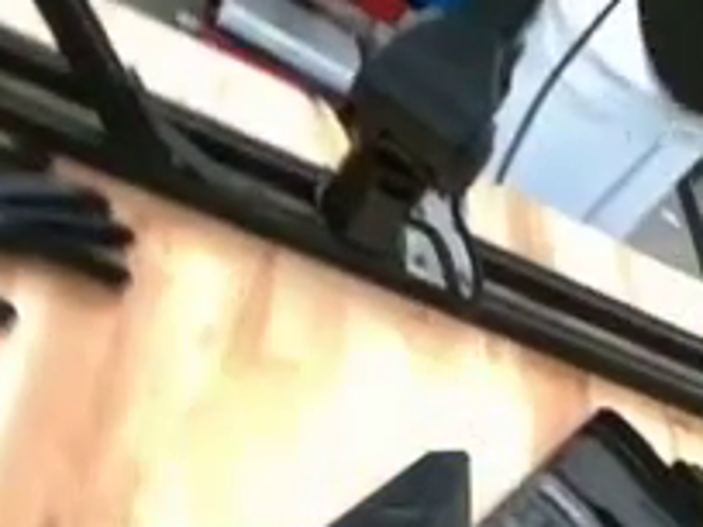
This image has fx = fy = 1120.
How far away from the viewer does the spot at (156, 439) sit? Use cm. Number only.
56.5
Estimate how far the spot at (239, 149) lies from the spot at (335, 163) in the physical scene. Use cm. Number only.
9.3
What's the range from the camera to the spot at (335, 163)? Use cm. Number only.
80.7
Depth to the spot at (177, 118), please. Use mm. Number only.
733
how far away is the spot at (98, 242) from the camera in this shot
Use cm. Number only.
62.8
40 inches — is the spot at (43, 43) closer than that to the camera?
Yes
